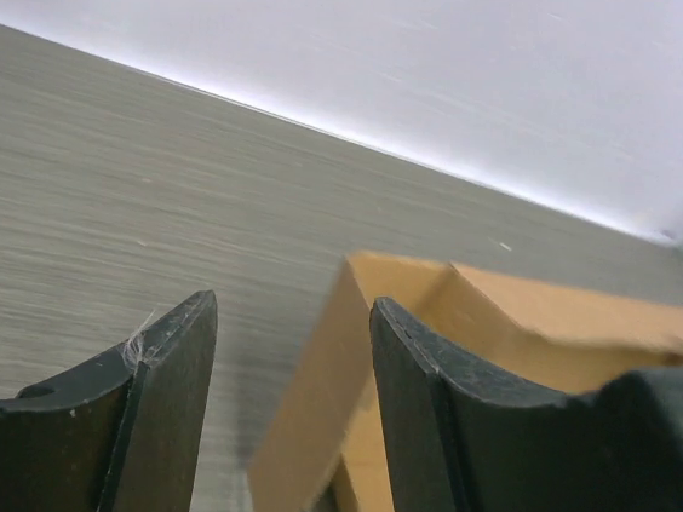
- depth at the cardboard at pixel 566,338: 22cm
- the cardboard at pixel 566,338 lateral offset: 13cm right
